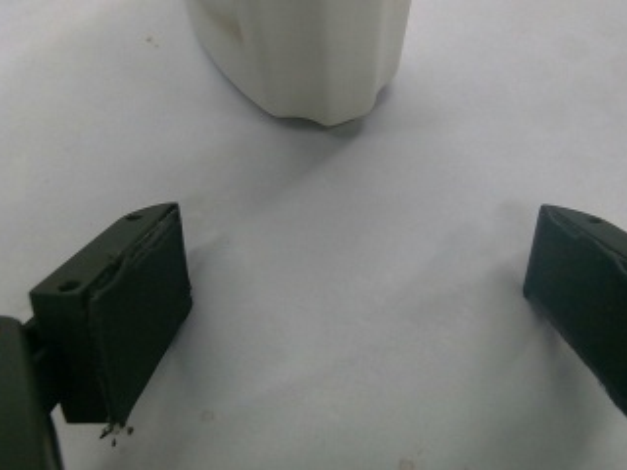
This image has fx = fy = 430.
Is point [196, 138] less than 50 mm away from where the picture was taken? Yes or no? no
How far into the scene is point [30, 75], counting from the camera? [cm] 13.2
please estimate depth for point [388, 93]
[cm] 12.7
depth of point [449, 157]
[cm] 11.8
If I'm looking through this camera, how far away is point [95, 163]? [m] 0.119
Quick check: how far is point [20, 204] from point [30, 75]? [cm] 4.6
